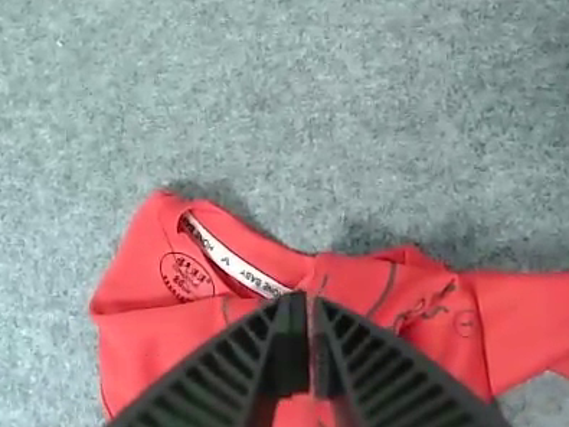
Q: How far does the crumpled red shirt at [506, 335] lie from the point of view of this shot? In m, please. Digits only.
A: 0.26
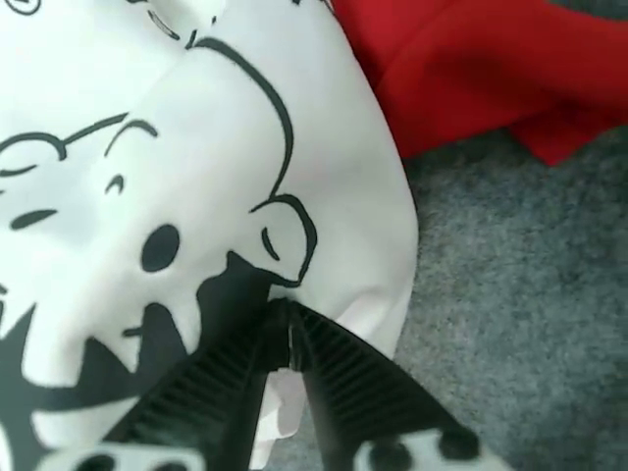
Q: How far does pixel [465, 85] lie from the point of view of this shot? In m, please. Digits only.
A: 0.14
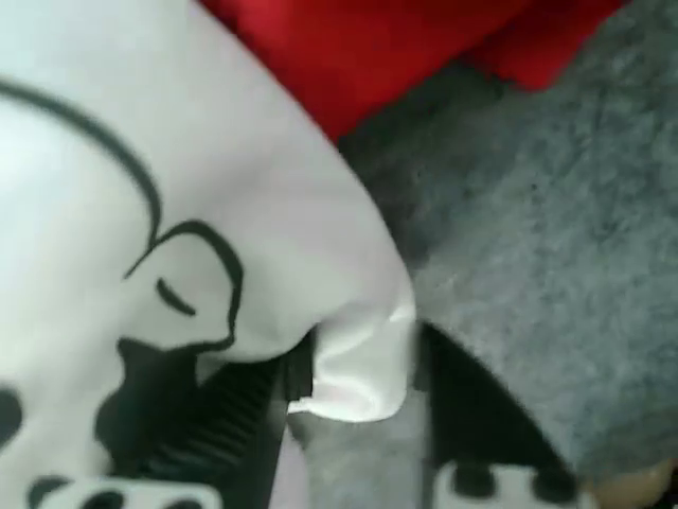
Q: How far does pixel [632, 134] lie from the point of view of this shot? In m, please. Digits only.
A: 0.13
